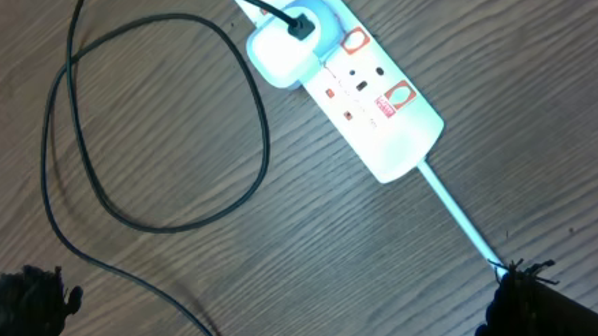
how much left or right till im lined up with the plug at pixel (292, 49)
Report lengths in cm. Digits only. Positive means left. -0.7
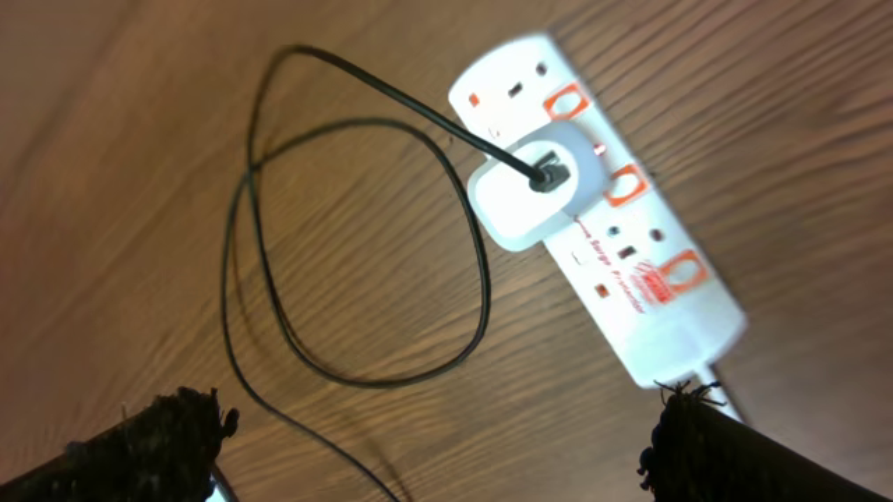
how much left or right till im lined up with the plug at pixel (525, 208)
Report lengths in cm. Digits only. Count left as positive. -4.0
